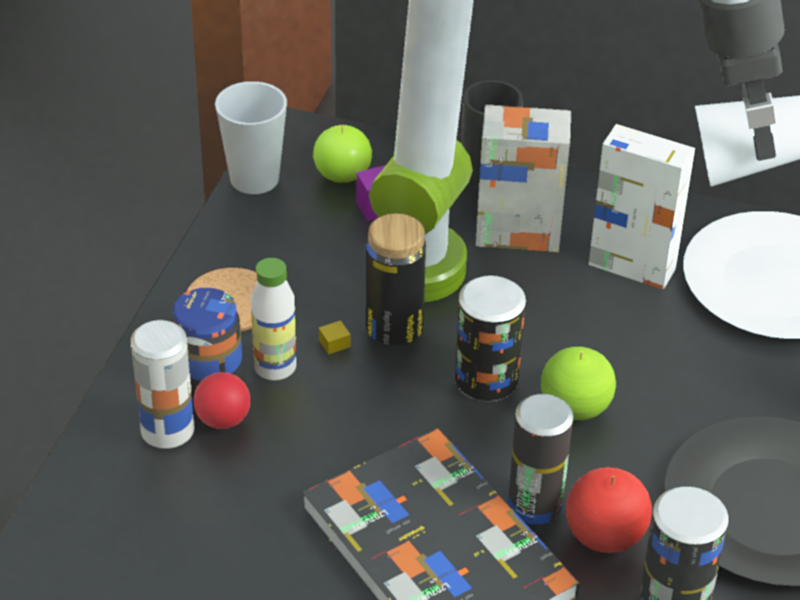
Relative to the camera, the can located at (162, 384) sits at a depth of 1.77 m.
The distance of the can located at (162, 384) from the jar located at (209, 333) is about 0.09 m.
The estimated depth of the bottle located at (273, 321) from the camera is 1.86 m.
